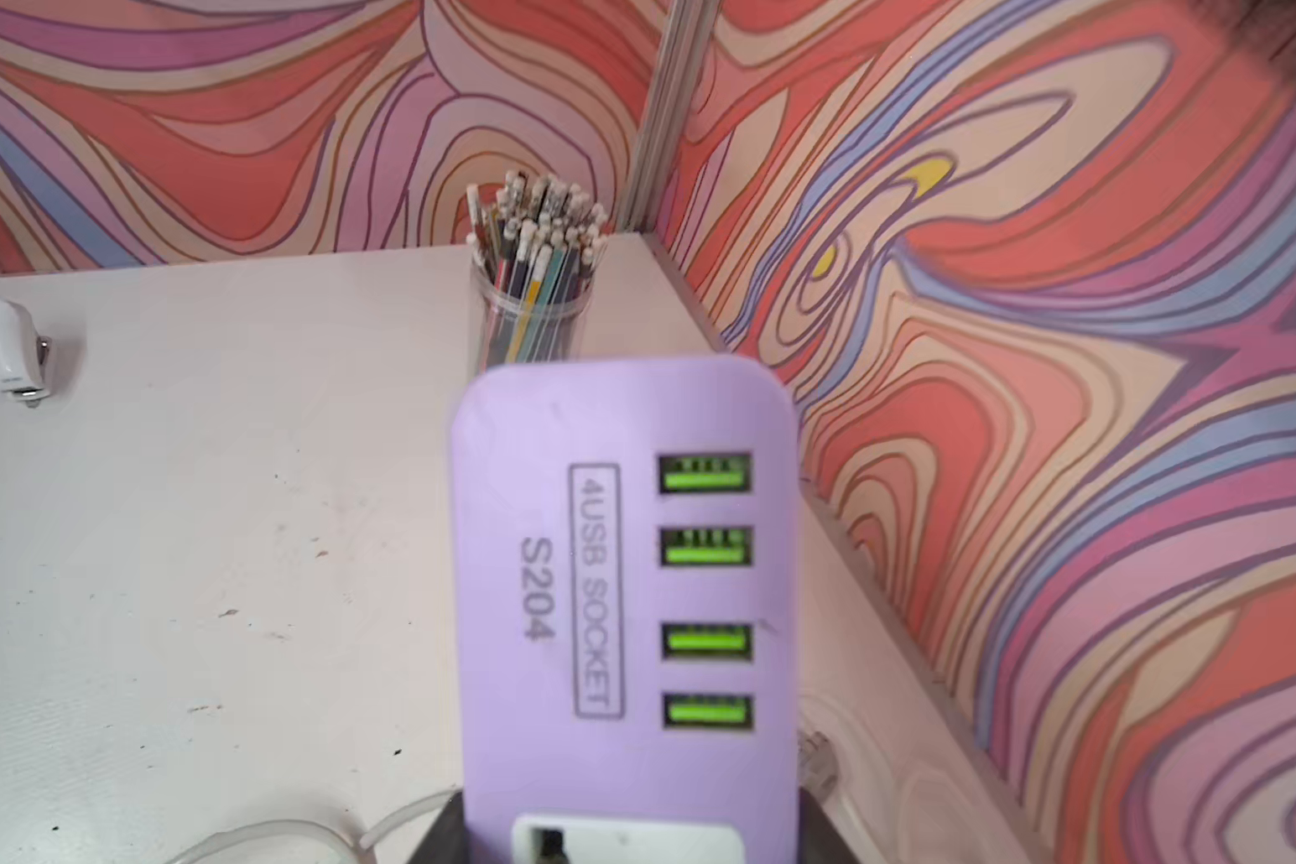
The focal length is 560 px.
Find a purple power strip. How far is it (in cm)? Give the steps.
Pixel: (569, 589)
Edge pixels: (460, 685), (796, 680)
Apparent size = √((796 - 460)² + (685 - 680)²) = 336 px
Real size ≈ 5.1 cm
Distance = focal length × real size / apparent size = 560 × 5.1 / 336 = 8.5 cm
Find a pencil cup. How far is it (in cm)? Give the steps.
Pixel: (518, 333)
Edge pixels: (470, 320), (581, 322)
Apparent size = √((581 - 470)² + (322 - 320)²) = 111 px
Real size ≈ 7.8 cm
Distance = focal length × real size / apparent size = 560 × 7.8 / 111 = 39.4 cm
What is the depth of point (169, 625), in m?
0.35
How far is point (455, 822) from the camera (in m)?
0.09
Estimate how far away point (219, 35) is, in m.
0.44
